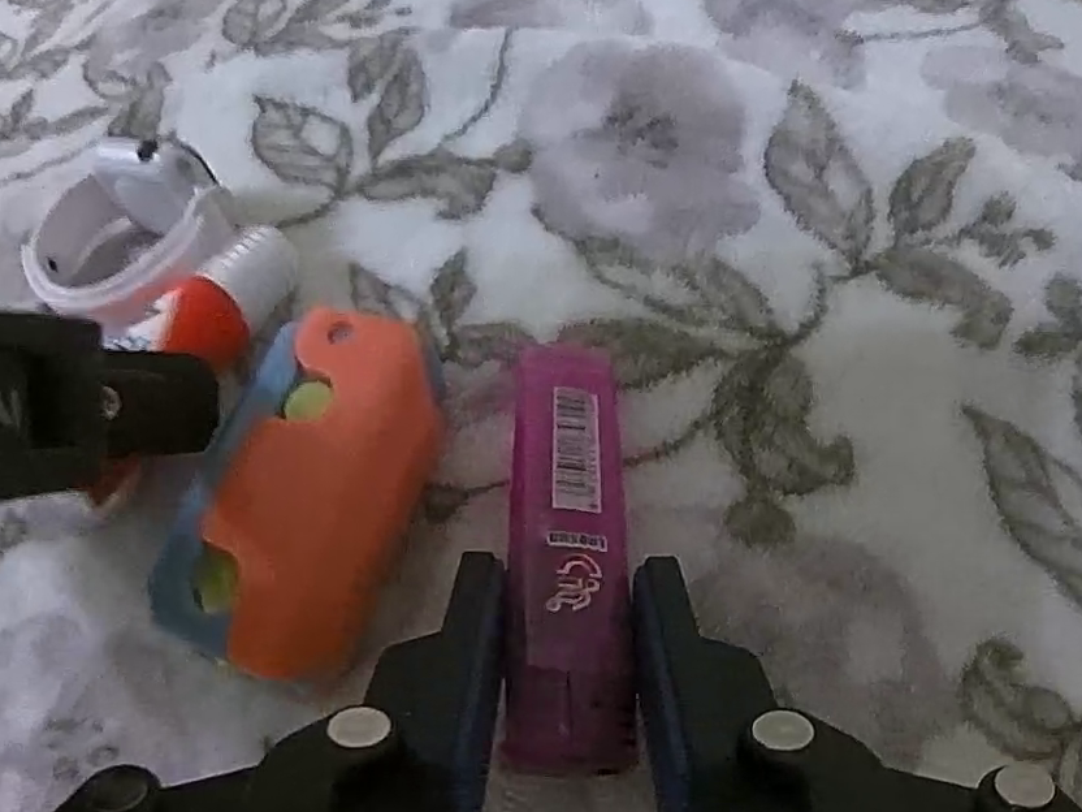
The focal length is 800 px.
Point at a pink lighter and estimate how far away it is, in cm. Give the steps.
Position in the image: (570, 562)
Edges: (510, 559), (627, 559)
Apparent span = 627 - 510 = 117 px
Physical span ≈ 1.9 cm
Distance = focal length · physical span / apparent span = 800 · 1.9 / 117 = 13.0 cm
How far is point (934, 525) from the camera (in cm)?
14.1
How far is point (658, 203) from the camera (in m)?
0.191
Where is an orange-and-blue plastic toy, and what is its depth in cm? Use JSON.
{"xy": [295, 515], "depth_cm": 12.8}
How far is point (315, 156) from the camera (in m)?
0.211
